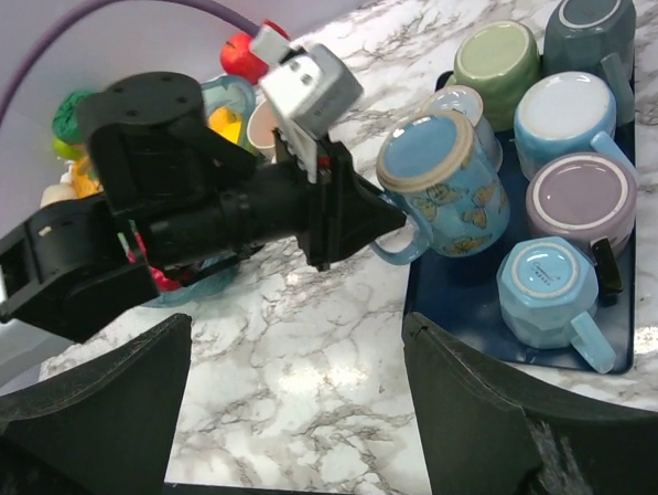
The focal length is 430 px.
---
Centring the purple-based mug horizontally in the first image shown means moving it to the left.
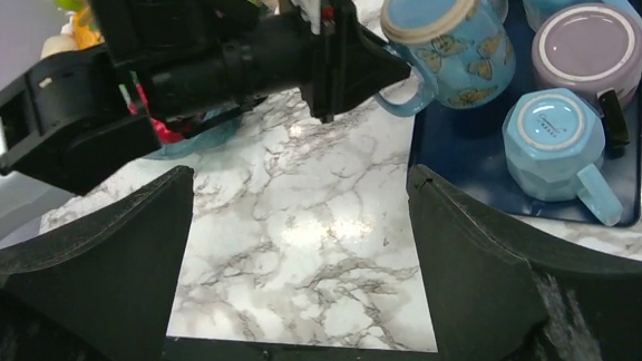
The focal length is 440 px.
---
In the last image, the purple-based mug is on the right.
